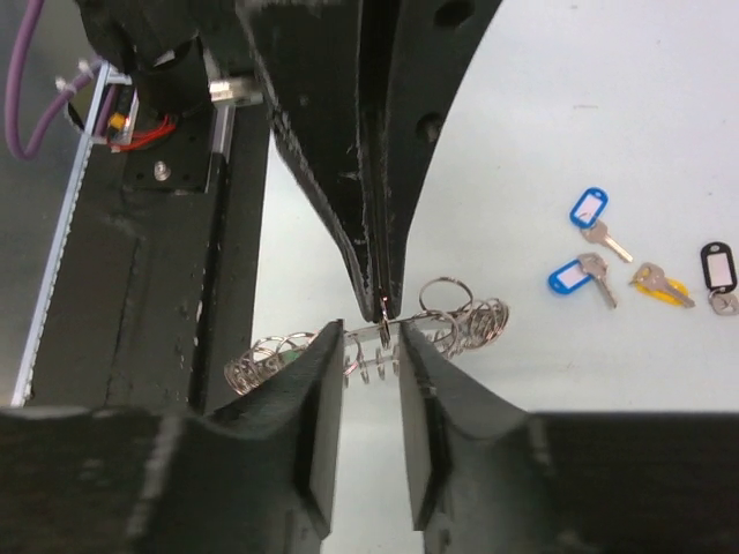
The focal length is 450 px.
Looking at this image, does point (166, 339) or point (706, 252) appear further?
point (706, 252)

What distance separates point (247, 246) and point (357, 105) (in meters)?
0.30

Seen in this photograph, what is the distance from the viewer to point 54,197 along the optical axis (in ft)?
1.26

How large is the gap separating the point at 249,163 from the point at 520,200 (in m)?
0.25

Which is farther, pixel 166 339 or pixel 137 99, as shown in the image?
pixel 137 99

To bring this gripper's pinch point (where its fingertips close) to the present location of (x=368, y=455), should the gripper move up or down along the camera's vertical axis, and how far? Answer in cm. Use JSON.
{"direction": "down", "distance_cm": 11.2}

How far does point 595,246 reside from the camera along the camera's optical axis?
40.2cm

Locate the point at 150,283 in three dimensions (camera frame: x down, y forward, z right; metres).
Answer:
(0.003, 0.364, -0.181)

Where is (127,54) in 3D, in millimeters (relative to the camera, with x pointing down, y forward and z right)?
(-162, 322, -178)

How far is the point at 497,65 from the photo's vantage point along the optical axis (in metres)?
0.47

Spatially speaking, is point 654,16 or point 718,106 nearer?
point 718,106

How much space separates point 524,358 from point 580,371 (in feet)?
0.15

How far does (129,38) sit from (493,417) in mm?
354

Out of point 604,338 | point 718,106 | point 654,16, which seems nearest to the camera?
point 604,338

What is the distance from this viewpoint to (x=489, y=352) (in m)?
0.36

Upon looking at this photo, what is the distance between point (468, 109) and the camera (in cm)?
44.7

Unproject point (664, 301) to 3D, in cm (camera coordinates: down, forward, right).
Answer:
(1.9, 38.8, 25.2)

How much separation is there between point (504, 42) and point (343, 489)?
46.5cm

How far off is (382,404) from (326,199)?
0.25 metres

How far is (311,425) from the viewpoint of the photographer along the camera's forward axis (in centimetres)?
8.5

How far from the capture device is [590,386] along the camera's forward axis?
35.9 cm

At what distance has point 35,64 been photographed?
43.7 centimetres

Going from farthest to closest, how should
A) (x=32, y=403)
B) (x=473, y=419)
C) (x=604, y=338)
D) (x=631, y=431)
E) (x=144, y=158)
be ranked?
1. (x=144, y=158)
2. (x=604, y=338)
3. (x=32, y=403)
4. (x=473, y=419)
5. (x=631, y=431)

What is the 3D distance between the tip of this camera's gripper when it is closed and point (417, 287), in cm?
23.3

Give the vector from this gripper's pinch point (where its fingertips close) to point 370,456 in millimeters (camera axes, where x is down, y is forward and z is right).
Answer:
(113, 182, -2)

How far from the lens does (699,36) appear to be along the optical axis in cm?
50.0

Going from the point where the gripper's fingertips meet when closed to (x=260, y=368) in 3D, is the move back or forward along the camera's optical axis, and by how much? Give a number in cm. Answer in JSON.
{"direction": "forward", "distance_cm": 4.1}
